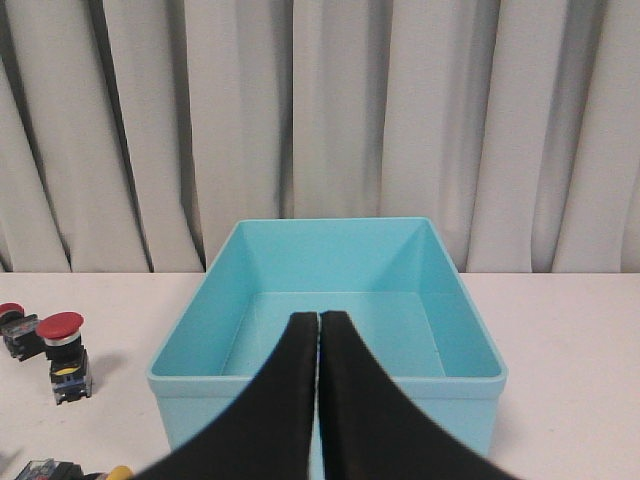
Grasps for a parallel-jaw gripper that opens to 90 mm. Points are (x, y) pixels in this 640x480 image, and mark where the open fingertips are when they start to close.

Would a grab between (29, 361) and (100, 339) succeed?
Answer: Yes

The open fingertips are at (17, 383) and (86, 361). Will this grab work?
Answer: No

